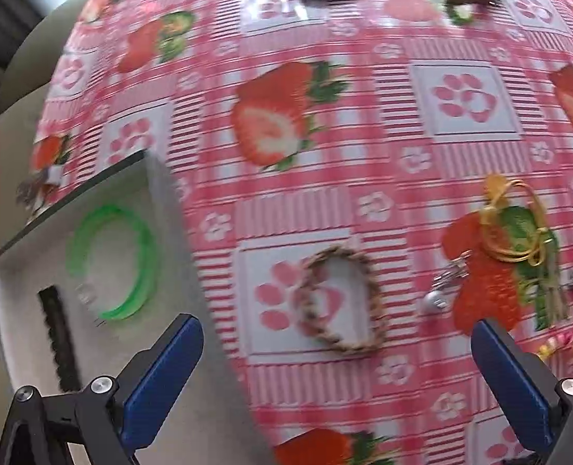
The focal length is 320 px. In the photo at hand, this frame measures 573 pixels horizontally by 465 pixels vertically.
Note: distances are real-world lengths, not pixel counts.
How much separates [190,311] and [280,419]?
0.271 feet

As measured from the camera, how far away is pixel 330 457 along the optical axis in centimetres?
15.6

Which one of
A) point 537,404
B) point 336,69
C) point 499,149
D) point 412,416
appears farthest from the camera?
point 336,69

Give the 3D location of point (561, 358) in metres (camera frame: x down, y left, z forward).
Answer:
(0.084, -0.171, 0.137)

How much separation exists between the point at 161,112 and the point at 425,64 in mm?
207

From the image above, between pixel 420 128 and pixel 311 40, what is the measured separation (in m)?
0.113

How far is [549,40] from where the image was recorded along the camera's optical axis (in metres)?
0.182

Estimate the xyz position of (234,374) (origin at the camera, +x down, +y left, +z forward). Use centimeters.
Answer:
(8.3, 3.3, 17.4)

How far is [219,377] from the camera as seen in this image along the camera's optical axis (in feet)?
0.561

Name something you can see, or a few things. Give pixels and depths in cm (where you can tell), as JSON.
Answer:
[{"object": "small silver charm", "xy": [438, 294], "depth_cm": 16.2}, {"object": "grey tray", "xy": [165, 203], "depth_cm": 17.7}, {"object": "tablecloth", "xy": [467, 161], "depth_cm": 17.7}, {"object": "gold cord", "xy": [513, 224]}, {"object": "black hair clip", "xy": [57, 346]}, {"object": "braided bracelet", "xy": [344, 302]}]

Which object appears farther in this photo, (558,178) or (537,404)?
(558,178)

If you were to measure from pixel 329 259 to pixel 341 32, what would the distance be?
179mm

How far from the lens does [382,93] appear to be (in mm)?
198

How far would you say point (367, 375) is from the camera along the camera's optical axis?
163 millimetres

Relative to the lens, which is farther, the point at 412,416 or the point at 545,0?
the point at 545,0

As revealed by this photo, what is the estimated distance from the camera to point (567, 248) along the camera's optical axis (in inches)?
5.92

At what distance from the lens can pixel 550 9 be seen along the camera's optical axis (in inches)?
7.44

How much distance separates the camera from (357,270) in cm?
17.7
